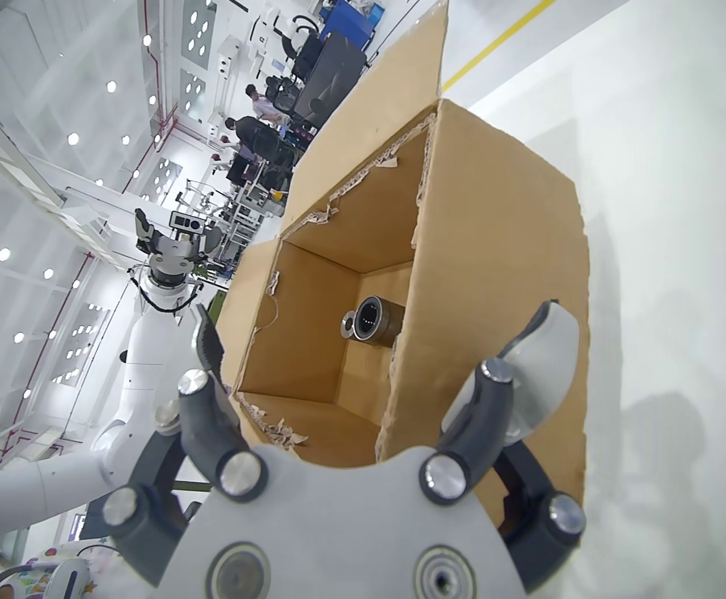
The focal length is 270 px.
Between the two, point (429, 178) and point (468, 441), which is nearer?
point (468, 441)

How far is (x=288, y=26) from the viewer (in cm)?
316.5

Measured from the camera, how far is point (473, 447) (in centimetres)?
6.2

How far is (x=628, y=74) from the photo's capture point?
0.20m

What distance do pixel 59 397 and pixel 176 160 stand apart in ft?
18.14

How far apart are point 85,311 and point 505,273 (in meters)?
7.98

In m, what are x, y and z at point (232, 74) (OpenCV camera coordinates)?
(-2.386, -4.143, 5.173)

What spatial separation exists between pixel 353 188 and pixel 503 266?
0.16 metres

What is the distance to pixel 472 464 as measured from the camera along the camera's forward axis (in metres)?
0.06

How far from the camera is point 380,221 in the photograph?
0.30 metres

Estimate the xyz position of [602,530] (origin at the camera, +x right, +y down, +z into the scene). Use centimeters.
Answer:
(15.4, 15.1, 14.0)

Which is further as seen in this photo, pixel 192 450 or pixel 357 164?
pixel 357 164

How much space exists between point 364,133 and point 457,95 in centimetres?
186.1

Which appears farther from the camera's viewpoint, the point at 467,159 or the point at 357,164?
the point at 357,164

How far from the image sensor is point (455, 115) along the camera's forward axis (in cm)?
15.0

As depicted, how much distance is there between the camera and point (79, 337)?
536.3 cm

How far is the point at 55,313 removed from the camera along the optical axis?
520.1cm

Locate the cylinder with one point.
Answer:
[377, 324]
